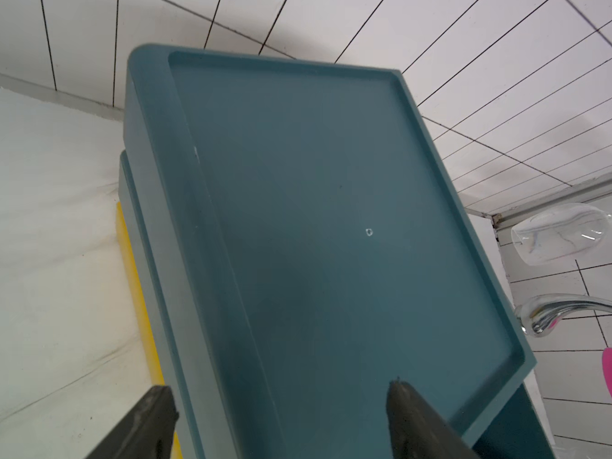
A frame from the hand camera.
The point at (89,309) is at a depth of 256 mm.
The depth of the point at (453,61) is 361 mm.
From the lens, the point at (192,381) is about 132 mm away.
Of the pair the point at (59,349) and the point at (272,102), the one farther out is the point at (59,349).
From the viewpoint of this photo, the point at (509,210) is 737 mm away.
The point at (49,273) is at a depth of 247 mm.
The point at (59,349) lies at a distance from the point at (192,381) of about 192 mm.
